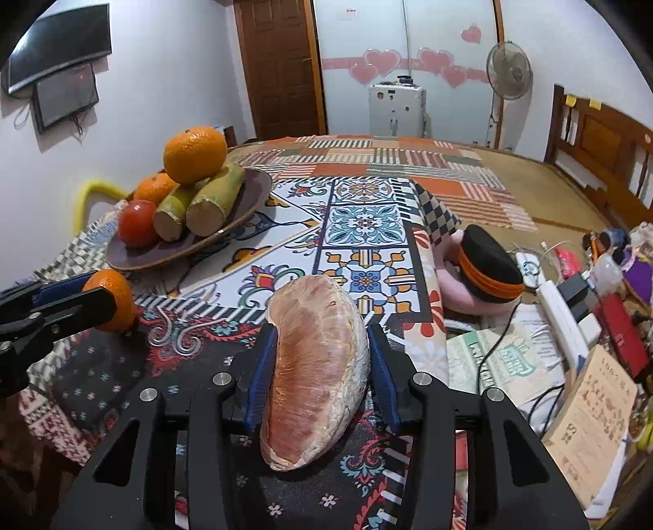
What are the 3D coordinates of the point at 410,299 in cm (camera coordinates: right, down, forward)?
(5.5, 1.7, 14.4)

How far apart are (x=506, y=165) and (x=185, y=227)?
4.018 feet

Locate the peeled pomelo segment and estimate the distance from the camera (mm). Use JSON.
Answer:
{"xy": [314, 367], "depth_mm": 97}

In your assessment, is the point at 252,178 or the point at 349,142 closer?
the point at 252,178

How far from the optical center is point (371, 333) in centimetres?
10.6

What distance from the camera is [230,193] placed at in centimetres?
21.2

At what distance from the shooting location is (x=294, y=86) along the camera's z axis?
2.119 meters

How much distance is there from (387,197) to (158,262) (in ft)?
0.709

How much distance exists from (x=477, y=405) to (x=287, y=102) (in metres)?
2.898

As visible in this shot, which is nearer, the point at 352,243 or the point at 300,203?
the point at 352,243

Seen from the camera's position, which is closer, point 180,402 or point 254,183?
point 180,402

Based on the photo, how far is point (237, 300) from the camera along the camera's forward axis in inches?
6.32

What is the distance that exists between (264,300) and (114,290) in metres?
0.095

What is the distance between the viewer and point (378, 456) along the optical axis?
8.3 centimetres

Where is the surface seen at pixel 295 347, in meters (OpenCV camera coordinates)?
(-0.011, 0.034, 0.109)

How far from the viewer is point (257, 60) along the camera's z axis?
76.55 inches

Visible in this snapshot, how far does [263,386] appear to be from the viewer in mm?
82

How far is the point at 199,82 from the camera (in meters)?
1.573
